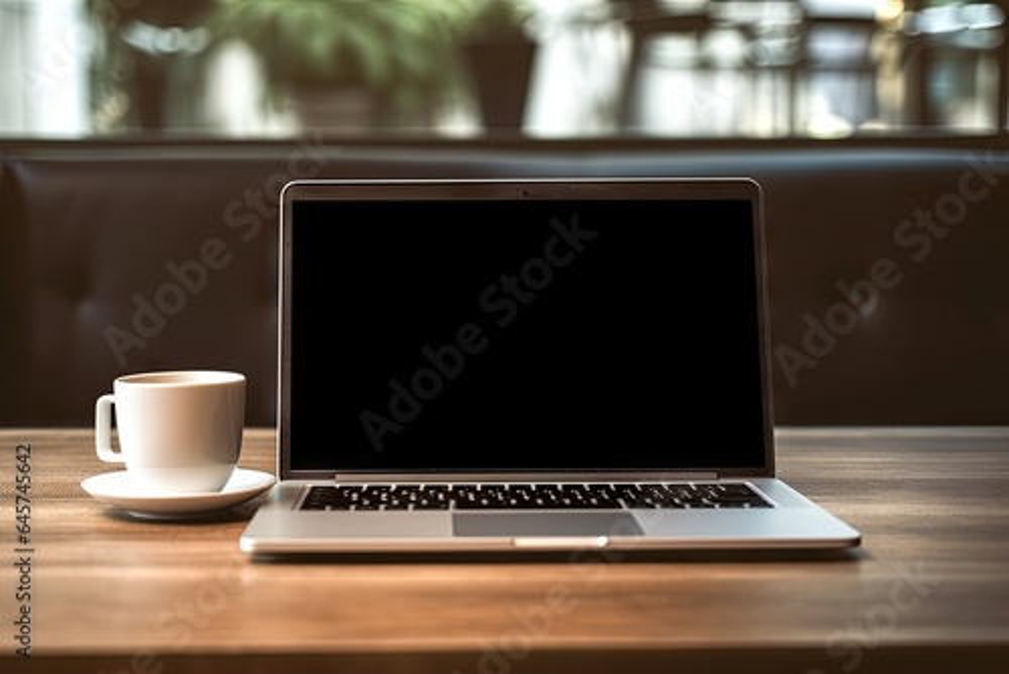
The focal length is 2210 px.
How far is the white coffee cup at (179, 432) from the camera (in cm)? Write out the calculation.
Edges: (94, 432), (243, 432)
Physical size ≈ 8.9 cm
Size in pixels = 243 − 94 = 149 px
Depth = focal length × physical size / size in pixels = 2210 × 8.9 / 149 = 132.0 cm
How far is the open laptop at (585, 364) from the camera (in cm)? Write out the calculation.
Edges: (239, 538), (858, 534)
Physical size ≈ 39.6 cm
Size in pixels = √((858 − 239)² + (538 − 534)²) = 619 px
Depth = focal length × physical size / size in pixels = 2210 × 39.6 / 619 = 141.4 cm
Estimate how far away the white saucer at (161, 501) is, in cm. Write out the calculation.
Edges: (81, 487), (274, 483)
Physical size ≈ 11.4 cm
Size in pixels = √((274 − 81)² + (487 − 483)²) = 193 px
Depth = focal length × physical size / size in pixels = 2210 × 11.4 / 193 = 130.5 cm
